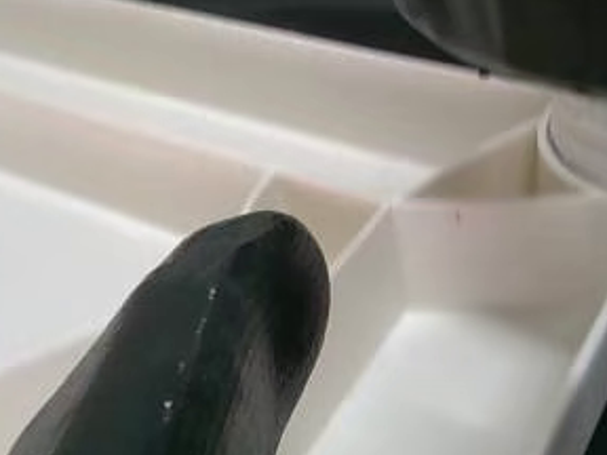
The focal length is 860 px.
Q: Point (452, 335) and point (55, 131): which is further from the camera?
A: point (55, 131)
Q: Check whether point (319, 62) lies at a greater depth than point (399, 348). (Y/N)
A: Y
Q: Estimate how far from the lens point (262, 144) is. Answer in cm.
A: 23.5 cm
